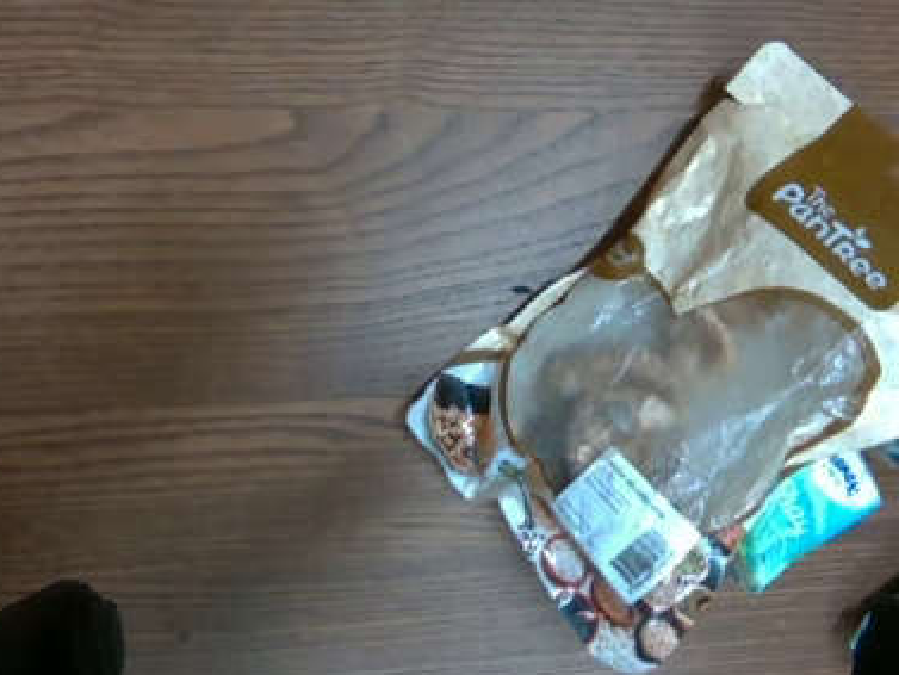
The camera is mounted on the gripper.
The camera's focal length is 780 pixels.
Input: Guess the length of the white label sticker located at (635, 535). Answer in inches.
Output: It measures roughly 1.9 in.
